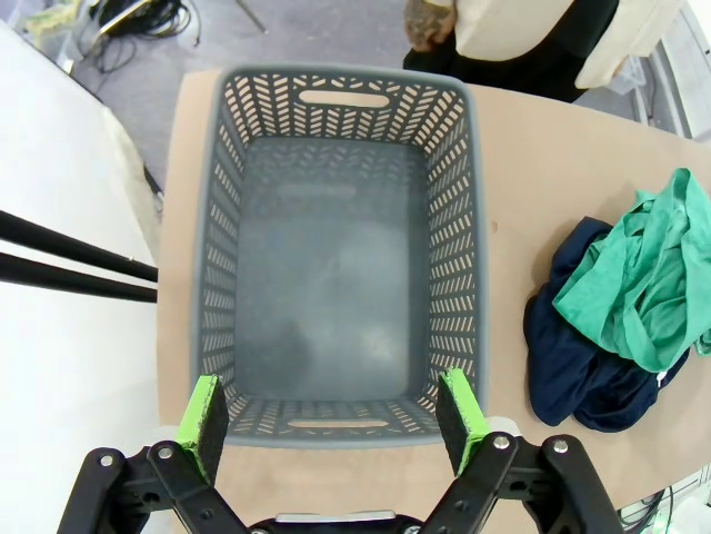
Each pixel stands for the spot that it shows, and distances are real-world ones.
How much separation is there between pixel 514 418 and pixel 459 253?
0.221m

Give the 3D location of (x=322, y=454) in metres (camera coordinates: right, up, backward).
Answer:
(-0.035, -0.195, -0.396)

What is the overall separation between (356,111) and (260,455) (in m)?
0.366

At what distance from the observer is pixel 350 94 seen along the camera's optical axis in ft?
1.169

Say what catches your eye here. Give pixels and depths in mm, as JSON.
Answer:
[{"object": "grey basket", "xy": [333, 83], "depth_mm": 333}]

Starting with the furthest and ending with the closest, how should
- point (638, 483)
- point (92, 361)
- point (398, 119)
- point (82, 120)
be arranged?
point (82, 120), point (92, 361), point (638, 483), point (398, 119)

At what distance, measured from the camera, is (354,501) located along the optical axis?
0.392 m

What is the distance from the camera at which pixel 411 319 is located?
420mm

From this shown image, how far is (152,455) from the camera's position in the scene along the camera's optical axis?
89mm

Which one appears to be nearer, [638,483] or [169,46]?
[638,483]

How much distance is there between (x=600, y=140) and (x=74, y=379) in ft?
3.064

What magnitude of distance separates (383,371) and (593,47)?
23.80 inches

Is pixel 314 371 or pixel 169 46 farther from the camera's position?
pixel 169 46

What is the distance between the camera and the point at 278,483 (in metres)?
0.385

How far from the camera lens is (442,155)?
39.5cm

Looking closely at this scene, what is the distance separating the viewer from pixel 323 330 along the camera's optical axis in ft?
1.338

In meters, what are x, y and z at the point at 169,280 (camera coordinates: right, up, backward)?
(-0.198, -0.012, -0.399)

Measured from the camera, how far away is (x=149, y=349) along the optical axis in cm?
90.6
